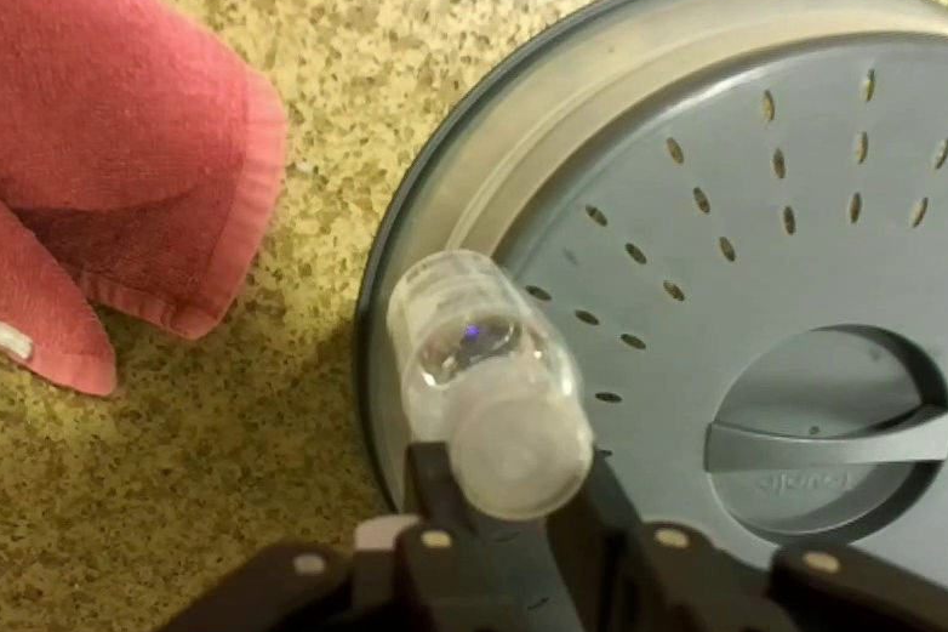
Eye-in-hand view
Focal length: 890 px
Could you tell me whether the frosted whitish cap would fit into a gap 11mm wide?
Nope.

